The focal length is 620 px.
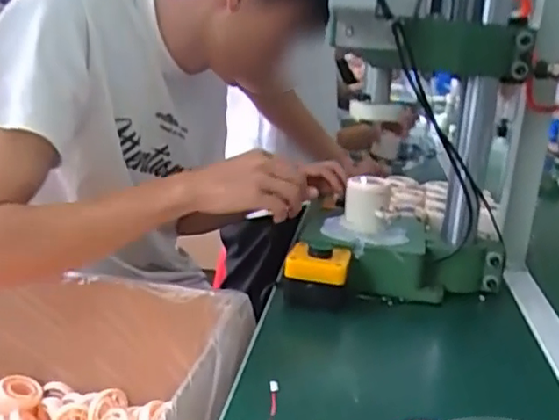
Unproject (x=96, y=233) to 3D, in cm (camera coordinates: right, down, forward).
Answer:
(-19.6, 2.5, 67.8)

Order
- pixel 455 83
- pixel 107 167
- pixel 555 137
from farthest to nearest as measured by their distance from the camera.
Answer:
pixel 555 137 → pixel 107 167 → pixel 455 83

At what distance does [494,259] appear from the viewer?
76.5 centimetres

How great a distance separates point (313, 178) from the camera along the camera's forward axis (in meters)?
0.91

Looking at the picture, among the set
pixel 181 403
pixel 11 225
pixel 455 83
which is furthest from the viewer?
pixel 455 83

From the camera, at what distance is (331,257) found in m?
0.70

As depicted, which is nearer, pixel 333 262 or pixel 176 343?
pixel 333 262

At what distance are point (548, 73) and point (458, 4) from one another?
14.1 centimetres

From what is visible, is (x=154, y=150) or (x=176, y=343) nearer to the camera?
(x=176, y=343)

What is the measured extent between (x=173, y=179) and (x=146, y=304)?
0.16 meters

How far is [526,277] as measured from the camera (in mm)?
845

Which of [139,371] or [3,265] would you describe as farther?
[139,371]

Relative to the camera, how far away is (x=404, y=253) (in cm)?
73.9

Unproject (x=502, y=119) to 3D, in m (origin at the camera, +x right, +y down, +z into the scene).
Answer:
(0.292, -0.118, 0.798)

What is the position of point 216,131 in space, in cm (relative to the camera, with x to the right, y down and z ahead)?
(-9.8, -12.2, 97.1)

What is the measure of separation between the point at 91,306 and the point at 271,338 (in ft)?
0.81

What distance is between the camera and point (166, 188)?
701 mm

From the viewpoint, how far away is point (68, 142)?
0.78m

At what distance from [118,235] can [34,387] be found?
0.946 feet

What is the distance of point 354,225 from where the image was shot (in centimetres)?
77.4

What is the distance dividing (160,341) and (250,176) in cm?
24.7

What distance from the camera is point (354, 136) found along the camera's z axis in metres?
1.55

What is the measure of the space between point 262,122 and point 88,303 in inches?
23.67
